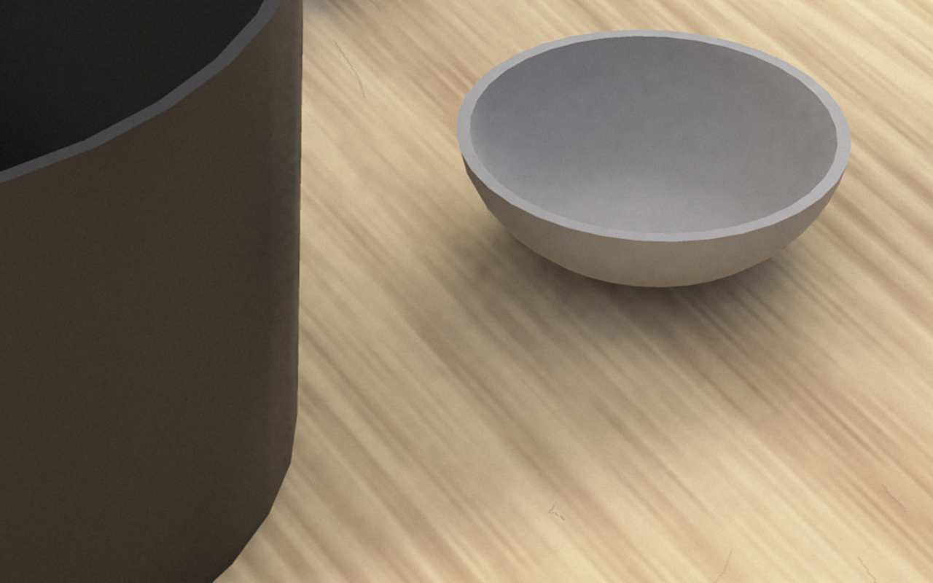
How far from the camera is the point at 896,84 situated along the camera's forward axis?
0.80m

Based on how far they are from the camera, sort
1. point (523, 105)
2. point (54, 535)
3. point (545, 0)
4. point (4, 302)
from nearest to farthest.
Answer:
point (4, 302), point (54, 535), point (523, 105), point (545, 0)

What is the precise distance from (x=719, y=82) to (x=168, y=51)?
0.13m

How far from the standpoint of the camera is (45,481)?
1.931 feet

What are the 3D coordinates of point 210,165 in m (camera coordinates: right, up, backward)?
(-0.045, 0.022, -0.585)

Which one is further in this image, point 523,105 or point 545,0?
point 545,0

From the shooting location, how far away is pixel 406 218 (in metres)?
0.75

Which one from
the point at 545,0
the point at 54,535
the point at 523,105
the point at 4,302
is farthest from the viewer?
the point at 545,0

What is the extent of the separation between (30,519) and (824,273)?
0.21 meters

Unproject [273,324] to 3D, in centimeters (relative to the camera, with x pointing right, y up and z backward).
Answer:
(-3.7, -0.6, -63.5)

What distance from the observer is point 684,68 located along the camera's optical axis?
0.76m

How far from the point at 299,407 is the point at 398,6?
0.545 ft

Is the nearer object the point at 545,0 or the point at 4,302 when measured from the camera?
the point at 4,302

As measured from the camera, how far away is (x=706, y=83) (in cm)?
76.1

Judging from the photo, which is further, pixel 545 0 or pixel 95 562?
pixel 545 0

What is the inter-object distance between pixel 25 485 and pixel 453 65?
24.4cm

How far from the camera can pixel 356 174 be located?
0.76m

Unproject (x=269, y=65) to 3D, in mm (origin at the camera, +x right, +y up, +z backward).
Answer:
(-36, 41, -597)

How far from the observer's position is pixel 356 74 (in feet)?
2.61

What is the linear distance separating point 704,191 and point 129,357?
0.20m

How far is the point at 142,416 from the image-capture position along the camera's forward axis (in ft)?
1.96

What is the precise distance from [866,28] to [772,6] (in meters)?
0.03

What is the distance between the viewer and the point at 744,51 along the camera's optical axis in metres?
0.76
